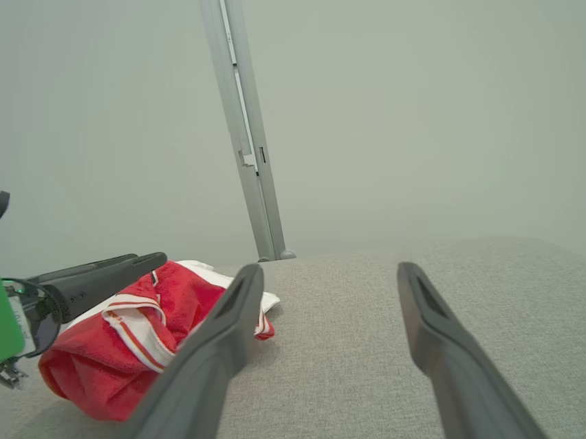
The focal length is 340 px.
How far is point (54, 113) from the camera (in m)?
0.726
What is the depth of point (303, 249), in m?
0.867
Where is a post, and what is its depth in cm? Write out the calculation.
Location: (242, 138)
Opposite edges: (229, 132), (263, 125)
Size in pixels = √((263 - 229)² + (132 - 125)²) = 35 px
Real size ≈ 7.7 cm
Distance from the camera = focal length · real size / size in pixels = 340 · 7.7 / 35 = 74.8 cm
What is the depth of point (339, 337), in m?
0.338
